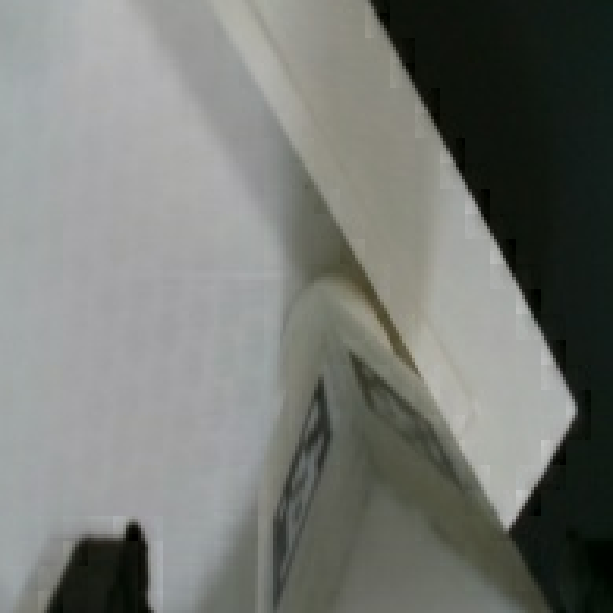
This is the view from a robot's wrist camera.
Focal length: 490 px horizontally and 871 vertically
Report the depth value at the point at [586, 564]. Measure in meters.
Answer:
~0.077 meters
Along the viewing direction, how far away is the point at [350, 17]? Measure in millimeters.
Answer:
~120 millimeters
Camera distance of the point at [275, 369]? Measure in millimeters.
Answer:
~154 millimeters
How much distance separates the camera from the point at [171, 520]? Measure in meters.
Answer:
~0.159 meters
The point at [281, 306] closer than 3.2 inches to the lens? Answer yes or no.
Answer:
No
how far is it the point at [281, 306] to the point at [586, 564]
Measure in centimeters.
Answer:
~9.4 centimeters
